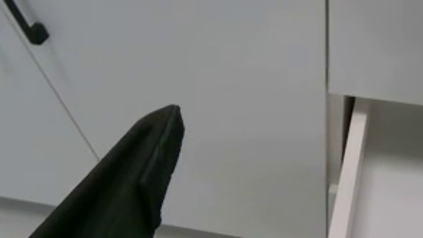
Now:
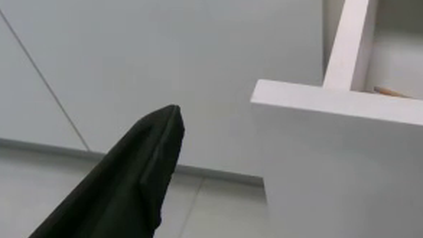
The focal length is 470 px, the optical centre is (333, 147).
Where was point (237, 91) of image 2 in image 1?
[260, 193]
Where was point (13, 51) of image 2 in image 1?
[86, 158]
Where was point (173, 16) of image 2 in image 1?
[215, 148]
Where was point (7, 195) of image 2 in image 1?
out of view
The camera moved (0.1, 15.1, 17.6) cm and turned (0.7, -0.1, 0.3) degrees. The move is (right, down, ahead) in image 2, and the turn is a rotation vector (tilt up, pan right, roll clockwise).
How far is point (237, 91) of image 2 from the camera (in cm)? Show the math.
Same point in image 1: (260, 193)
Lens distortion: small
With the camera's turn undone = (260, 193) rotated by (-0.7, 0.1, -0.3) degrees = (261, 199)
Parallax in y = 199 - 91 = 108 px
Pixels from centre = 199 - 147 = 52 px
Depth = (focal length · move down - pixels from centre · move ahead) / parallax = (470 · 15.1 - 52 · 17.6) / 108 = (7097 - 915.2) / 108 = 6181.8 / 108 = 57.2 cm
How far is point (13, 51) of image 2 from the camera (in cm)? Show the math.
Same point in image 1: (86, 158)
Lens distortion: too large to triangulate
Estimated depth ≈ 58.4 cm
